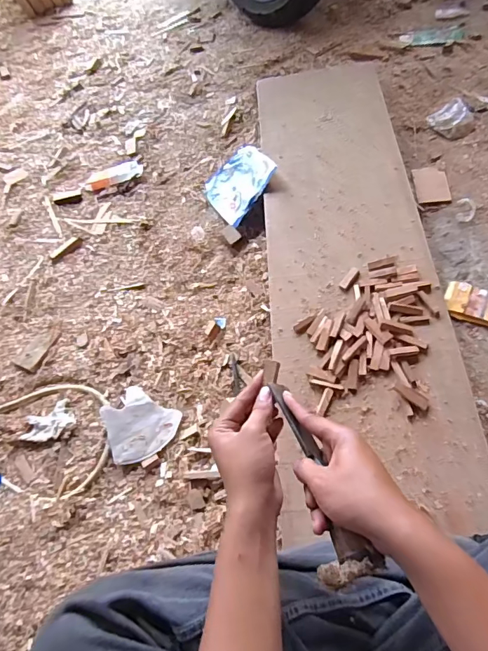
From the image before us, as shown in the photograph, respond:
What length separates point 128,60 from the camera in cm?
135.5

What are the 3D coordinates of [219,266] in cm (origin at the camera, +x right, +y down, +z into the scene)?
(-4.9, -11.9, 90.3)

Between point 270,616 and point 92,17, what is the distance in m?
1.846

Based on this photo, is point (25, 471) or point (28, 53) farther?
point (28, 53)

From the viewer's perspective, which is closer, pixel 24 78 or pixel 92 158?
pixel 92 158

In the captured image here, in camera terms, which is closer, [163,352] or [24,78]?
[163,352]

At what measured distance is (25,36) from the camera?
5.208 ft

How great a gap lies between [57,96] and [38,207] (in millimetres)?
491

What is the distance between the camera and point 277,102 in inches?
39.18

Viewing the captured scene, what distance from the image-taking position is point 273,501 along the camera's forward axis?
1.418 feet

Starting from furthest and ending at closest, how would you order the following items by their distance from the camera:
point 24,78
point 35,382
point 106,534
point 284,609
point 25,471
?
point 24,78, point 35,382, point 25,471, point 106,534, point 284,609

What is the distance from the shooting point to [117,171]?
1086 mm

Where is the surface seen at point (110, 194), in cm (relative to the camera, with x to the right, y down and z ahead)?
(-31.3, -30.9, 105.1)

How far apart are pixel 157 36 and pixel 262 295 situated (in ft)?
3.627

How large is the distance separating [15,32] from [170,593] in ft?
6.370

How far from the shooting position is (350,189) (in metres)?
0.839

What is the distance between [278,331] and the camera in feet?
2.404

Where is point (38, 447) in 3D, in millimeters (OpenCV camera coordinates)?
(-344, 202, 775)

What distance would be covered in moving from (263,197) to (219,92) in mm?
483

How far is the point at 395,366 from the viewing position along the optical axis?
65.9 cm

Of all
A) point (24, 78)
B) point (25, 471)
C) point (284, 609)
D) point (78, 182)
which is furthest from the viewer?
point (24, 78)

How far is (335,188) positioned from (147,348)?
466 mm

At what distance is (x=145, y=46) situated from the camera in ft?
4.550
